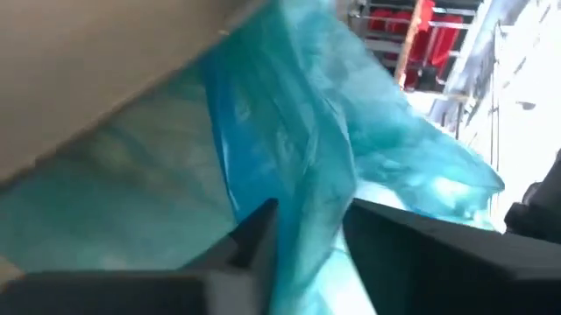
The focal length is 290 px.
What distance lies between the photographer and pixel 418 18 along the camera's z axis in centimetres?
286.1

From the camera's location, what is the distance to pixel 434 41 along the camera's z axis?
403.4 centimetres

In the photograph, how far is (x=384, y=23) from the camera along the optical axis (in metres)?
3.906

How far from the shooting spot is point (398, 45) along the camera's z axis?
8.443 ft

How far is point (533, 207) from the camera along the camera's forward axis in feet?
0.623

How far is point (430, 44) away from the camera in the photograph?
4.074 meters
